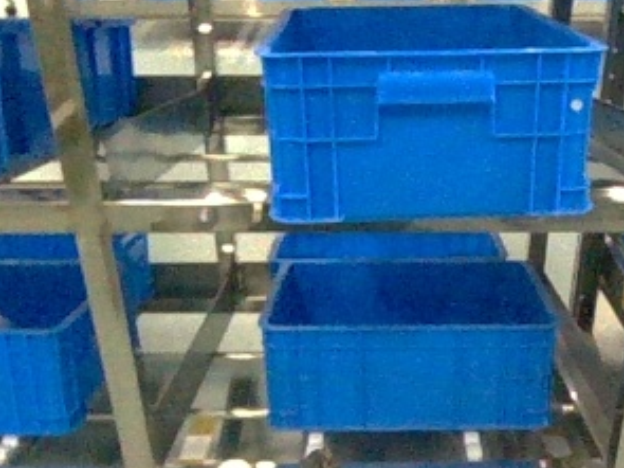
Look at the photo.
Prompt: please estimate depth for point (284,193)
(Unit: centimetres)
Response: 83.2 cm.

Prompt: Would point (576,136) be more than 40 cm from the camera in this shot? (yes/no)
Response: Yes.

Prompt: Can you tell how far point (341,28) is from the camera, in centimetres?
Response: 116.3 cm.

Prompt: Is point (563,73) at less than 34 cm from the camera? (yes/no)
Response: No.

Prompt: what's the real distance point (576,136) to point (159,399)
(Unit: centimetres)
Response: 75.5 cm.

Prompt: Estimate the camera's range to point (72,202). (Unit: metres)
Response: 0.954 m.

